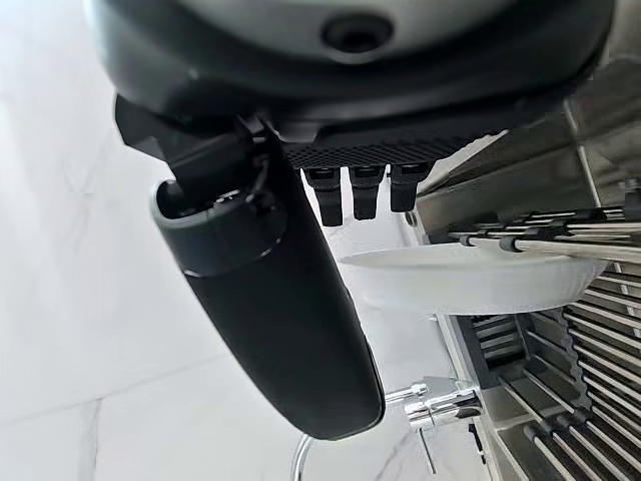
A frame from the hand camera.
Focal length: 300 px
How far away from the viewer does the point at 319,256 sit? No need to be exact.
3 in
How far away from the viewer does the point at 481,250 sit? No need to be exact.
9 in
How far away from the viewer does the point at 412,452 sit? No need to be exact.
21 in
